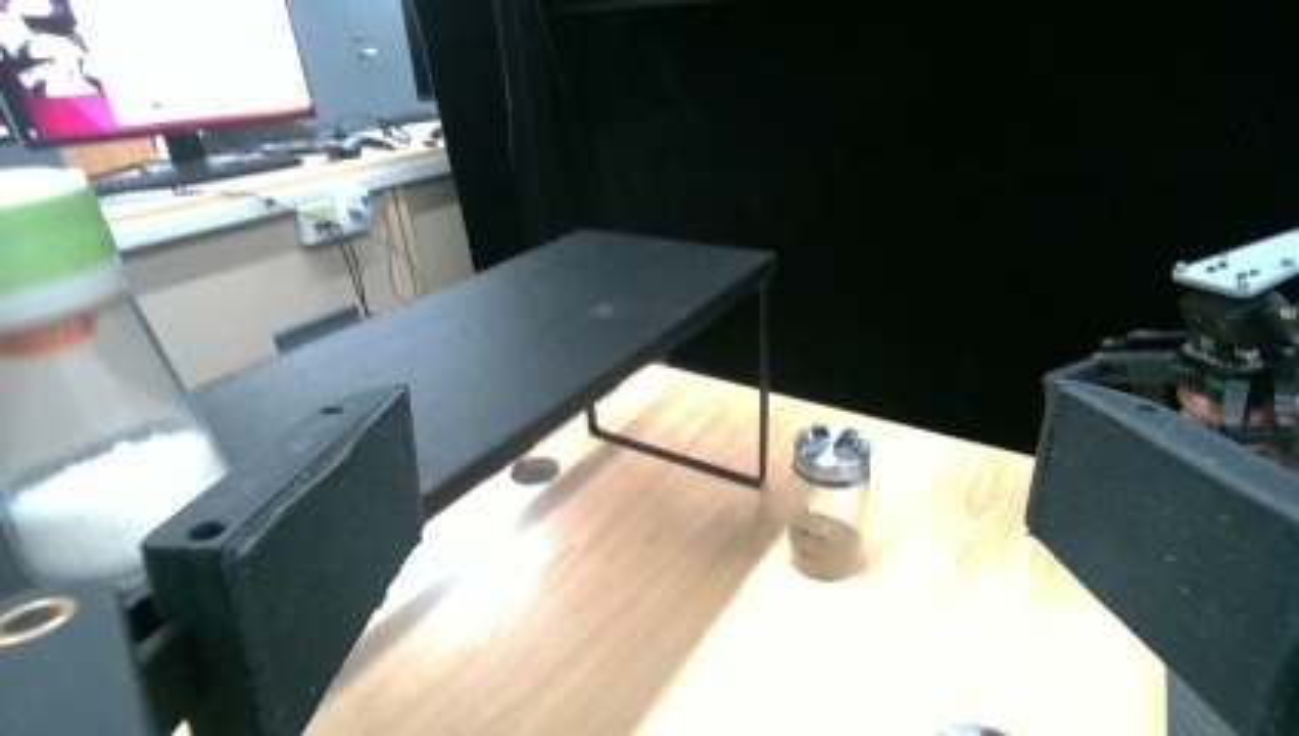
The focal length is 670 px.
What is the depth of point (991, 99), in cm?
100.4
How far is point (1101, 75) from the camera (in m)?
0.916
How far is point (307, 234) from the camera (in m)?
1.559
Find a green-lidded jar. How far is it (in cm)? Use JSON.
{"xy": [75, 381], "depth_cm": 20.9}
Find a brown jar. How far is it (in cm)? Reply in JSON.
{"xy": [828, 507], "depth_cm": 50.2}
